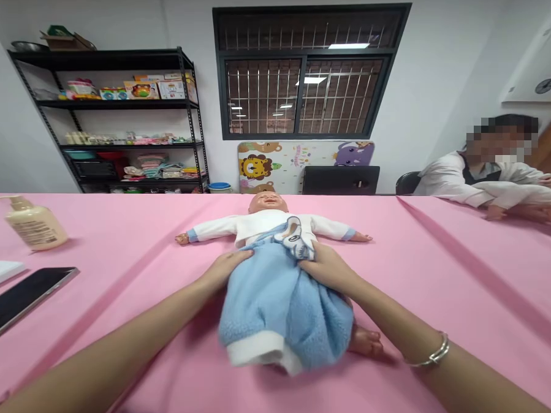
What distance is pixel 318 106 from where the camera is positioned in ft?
8.222

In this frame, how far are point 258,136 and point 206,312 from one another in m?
2.569

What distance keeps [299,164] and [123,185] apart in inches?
89.10

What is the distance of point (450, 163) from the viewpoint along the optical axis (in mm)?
1078

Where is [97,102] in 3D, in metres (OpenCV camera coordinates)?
(-1.773, -1.374, 1.716)

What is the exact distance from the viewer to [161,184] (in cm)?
225.4

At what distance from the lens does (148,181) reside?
7.221ft

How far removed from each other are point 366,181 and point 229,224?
263.7 centimetres

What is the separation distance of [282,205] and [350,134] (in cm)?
236.8

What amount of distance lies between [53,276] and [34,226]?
18.4 centimetres

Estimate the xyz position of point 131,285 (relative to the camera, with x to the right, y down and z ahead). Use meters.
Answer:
(-0.259, 0.190, 0.323)

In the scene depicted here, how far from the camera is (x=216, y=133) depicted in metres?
2.072

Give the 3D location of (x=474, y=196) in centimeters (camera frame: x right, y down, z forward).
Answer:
(77.3, -5.2, 88.3)

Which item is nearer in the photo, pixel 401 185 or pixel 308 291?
pixel 308 291

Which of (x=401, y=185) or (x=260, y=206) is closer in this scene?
(x=260, y=206)

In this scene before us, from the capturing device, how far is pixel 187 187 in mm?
2246

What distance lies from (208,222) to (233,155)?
1934 mm

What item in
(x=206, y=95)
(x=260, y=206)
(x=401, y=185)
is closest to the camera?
(x=260, y=206)

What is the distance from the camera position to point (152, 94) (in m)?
1.646

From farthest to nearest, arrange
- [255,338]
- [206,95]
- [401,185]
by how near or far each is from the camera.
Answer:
[206,95] > [401,185] > [255,338]

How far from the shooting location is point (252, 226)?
462 mm

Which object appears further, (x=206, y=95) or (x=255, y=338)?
(x=206, y=95)

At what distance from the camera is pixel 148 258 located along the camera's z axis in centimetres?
39.3
